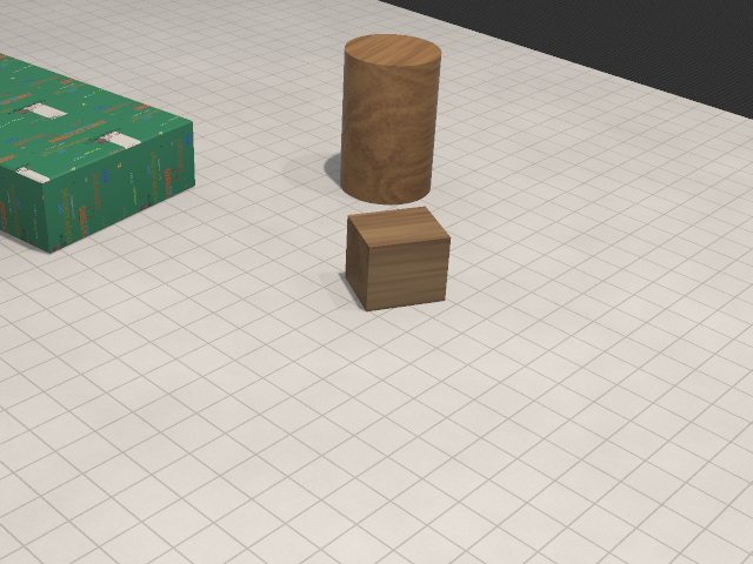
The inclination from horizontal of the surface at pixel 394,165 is 90°.
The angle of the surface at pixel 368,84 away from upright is 0°.
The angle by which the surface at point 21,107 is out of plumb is 90°.
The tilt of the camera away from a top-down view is 60°.
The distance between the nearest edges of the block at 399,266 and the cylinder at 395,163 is 62 millimetres.
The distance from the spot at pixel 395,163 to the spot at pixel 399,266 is 95 millimetres.
